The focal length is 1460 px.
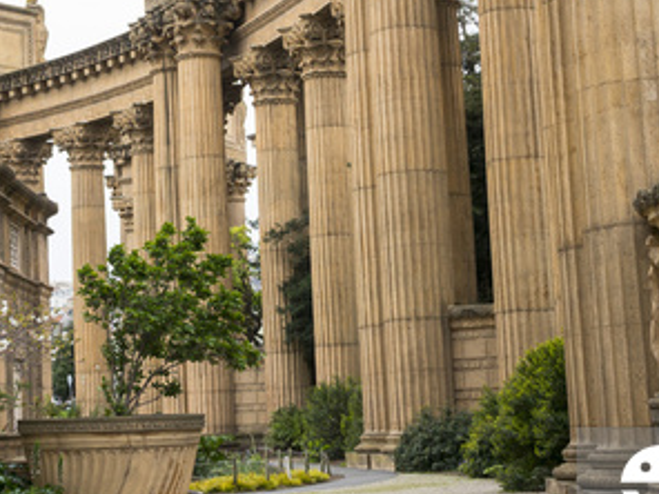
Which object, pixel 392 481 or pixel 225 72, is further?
pixel 225 72

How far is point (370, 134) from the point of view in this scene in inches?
1270

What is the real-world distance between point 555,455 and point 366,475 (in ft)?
29.6

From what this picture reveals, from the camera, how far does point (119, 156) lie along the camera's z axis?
196ft

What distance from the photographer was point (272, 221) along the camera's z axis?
44173 mm

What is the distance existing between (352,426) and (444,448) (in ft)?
19.3

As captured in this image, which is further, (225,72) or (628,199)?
(225,72)

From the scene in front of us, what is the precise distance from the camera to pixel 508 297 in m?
28.7

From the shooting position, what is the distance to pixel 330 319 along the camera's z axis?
38077 mm

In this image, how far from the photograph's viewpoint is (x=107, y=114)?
53300 millimetres

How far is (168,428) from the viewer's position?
18.1 meters

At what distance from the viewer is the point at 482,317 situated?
3111 centimetres

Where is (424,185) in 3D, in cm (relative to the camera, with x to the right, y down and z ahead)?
(201, -131, 3132)

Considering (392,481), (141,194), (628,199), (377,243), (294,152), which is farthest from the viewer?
(141,194)

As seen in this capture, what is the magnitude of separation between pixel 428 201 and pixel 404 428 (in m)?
4.82

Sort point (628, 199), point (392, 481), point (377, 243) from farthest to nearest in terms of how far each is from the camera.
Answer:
point (377, 243) → point (392, 481) → point (628, 199)

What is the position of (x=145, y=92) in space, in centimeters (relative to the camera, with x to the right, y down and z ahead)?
(-651, -548, 5131)

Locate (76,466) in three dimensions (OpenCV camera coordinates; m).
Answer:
(-3.12, 2.70, 18.00)

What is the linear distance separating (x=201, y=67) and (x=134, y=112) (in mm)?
6770

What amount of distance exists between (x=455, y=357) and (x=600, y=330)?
14.9m

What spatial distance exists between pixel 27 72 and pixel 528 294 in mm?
33371

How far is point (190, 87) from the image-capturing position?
45409mm
